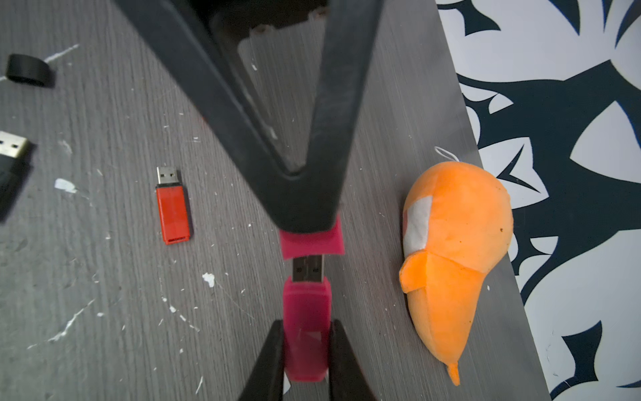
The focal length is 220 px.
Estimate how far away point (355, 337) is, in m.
0.220
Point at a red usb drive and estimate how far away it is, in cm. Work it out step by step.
Location: (170, 194)
Endpoints: (166, 167), (177, 242)
Size in pixels = √((177 - 166)² + (242 - 167)²) = 76 px
True size ≈ 5.4 cm
Distance from the camera = focal length · true size / size in pixels = 220 · 5.4 / 76 = 15.6 cm
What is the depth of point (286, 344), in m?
0.085
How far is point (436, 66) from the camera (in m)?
0.439
